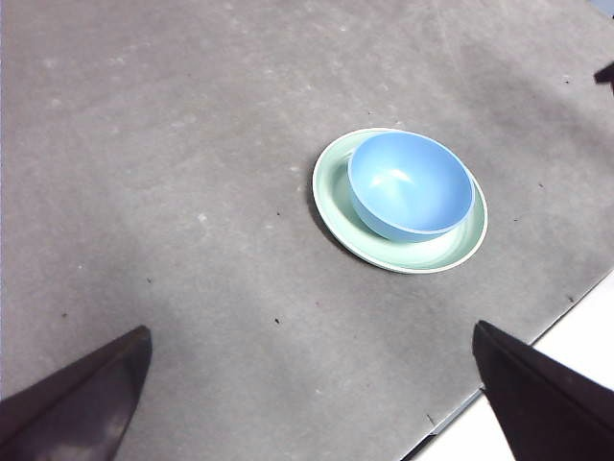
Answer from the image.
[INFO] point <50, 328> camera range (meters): 0.365
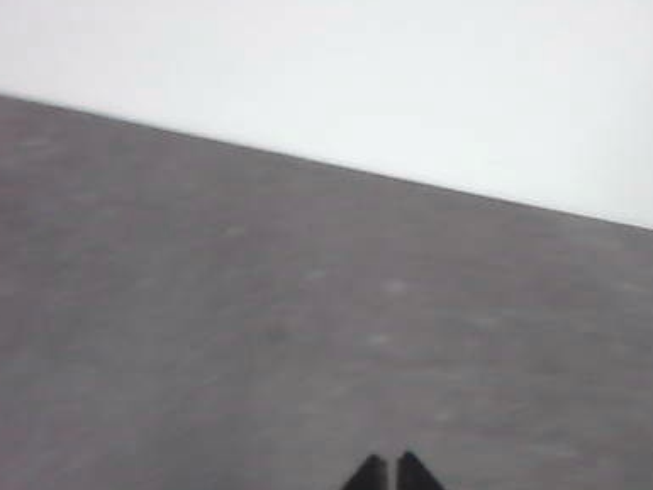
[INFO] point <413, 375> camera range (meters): 0.526
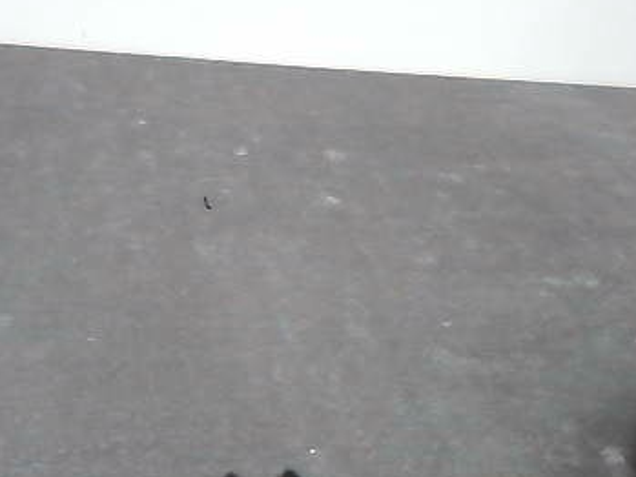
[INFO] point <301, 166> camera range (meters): 0.538
